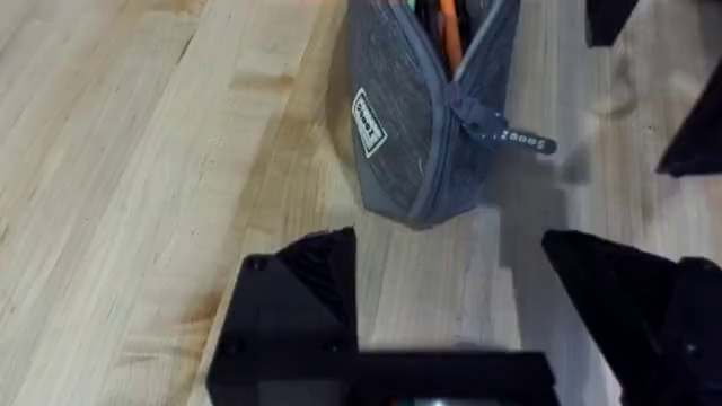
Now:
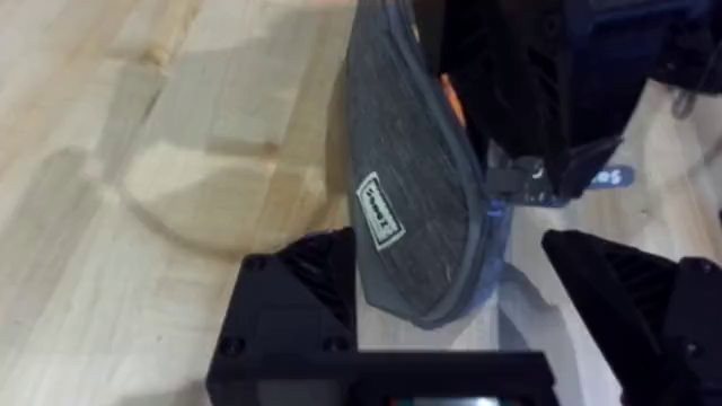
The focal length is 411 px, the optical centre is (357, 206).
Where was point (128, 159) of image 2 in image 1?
[166, 94]
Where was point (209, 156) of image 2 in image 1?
[233, 89]
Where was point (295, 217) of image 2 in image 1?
[304, 138]
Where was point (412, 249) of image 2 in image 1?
[393, 151]
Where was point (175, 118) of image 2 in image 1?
[204, 59]
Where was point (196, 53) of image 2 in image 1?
[223, 1]
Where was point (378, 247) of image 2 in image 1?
[368, 155]
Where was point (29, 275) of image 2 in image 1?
[95, 185]
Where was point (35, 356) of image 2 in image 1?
[101, 244]
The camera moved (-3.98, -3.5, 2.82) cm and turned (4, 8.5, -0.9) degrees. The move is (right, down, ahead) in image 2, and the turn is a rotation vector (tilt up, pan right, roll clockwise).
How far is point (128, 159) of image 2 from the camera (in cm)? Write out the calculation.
Match in image 1: (166, 94)
Lens distortion: small
With the camera's turn undone = (166, 94) rotated by (-4, -8.5, 0.9) degrees = (92, 113)
Disparity in y = 113 - 159 = -46 px
Pixels from centre = 113 - 206 = -93 px
Depth = (focal length * move down - pixels from centre * move ahead) / disparity = (411 * (-3.5) - (-93) * 2.82) / (-46) = (-1438.5 - (-262.26)) / (-46) = -1176.24 / (-46) = 25.6 cm
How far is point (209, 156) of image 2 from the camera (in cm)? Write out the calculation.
Match in image 1: (233, 89)
Lens distortion: small
With the camera's turn undone = (233, 89) rotated by (-4, -8.5, 0.9) degrees = (168, 111)
Disparity in y = 111 - 156 = -45 px
Pixels from centre = 111 - 206 = -95 px
Depth = (focal length * move down - pixels from centre * move ahead) / disparity = (411 * (-3.5) - (-95) * 2.82) / (-45) = (-1438.5 - (-267.9)) / (-45) = -1170.6 / (-45) = 26.0 cm
